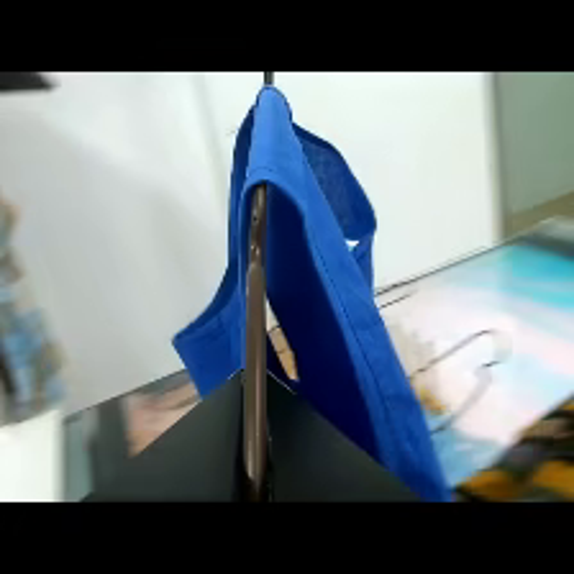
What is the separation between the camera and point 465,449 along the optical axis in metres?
0.726

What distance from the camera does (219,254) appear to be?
1.102 metres

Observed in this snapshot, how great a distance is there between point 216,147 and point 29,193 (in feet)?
1.063

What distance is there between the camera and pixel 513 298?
1.054 m

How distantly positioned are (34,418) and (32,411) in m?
0.022

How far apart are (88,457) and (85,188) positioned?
0.444 metres

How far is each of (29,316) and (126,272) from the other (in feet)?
0.604

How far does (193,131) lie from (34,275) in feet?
1.209

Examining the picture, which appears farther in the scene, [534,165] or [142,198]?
[534,165]

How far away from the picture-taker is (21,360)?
992 millimetres

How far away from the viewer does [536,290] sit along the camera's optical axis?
3.457ft

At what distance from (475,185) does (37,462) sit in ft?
3.389

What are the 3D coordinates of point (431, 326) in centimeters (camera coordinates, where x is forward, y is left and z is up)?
(103.9, -32.3, -1.5)

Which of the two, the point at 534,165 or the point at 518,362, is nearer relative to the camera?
the point at 518,362

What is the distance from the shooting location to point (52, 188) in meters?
0.973

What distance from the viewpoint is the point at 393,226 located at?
1248 millimetres

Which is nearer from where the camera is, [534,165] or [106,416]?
[106,416]

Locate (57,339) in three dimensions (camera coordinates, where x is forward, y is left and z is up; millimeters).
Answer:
(1062, 346, -38)

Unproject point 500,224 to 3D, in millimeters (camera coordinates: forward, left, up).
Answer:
(1334, -571, 213)

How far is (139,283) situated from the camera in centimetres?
107.3

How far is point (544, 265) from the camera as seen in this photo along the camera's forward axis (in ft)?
3.763
